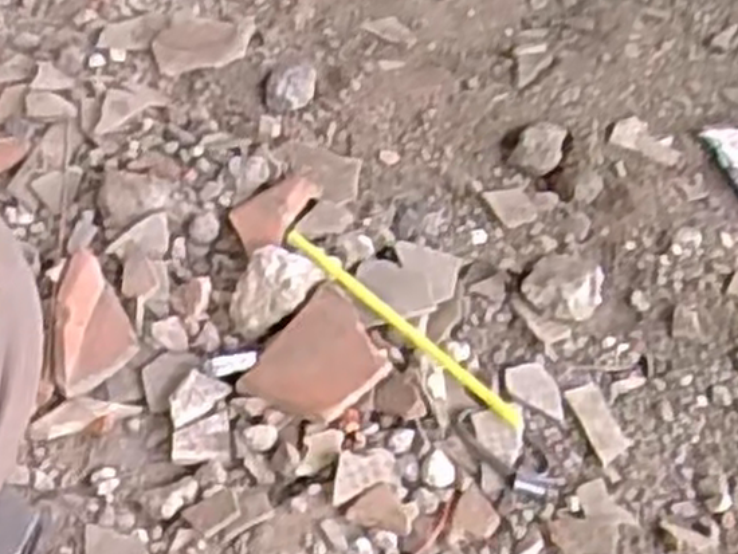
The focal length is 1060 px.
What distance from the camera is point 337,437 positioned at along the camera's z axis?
0.635 metres

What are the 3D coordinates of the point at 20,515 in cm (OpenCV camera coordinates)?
(-20.4, 14.0, 62.1)

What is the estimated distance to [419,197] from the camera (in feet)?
2.511

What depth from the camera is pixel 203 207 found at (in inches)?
29.40

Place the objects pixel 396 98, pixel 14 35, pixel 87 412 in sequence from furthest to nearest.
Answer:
pixel 14 35 > pixel 396 98 > pixel 87 412

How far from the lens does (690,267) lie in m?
0.726

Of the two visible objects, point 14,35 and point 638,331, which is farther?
point 14,35

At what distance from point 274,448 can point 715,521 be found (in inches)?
10.14

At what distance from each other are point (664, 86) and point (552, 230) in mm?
199

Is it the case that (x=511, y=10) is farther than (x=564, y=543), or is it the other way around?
(x=511, y=10)

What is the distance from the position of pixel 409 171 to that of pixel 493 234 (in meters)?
0.086

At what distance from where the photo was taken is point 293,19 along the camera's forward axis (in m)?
0.942

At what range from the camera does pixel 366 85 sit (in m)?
0.853

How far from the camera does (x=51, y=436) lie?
2.151ft

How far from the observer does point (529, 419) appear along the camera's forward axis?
0.653 m

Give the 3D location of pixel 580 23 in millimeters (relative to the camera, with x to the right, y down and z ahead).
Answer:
(186, -223, 927)

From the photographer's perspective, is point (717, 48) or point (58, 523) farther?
point (717, 48)

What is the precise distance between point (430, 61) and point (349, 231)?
21.9 centimetres

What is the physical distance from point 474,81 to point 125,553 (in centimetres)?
45.9

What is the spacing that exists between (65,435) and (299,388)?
149 millimetres

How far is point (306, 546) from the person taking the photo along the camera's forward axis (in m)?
0.598

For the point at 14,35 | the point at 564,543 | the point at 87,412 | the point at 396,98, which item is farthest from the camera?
the point at 14,35

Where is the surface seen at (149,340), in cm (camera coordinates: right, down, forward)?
(-14.4, 4.1, 69.1)
